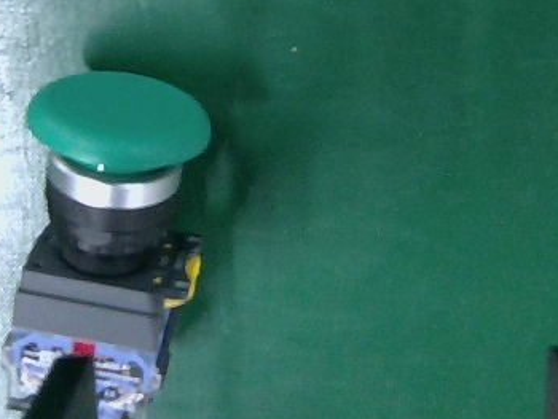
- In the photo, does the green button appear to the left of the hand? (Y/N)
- Y
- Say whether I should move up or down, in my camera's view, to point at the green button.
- Should be up.
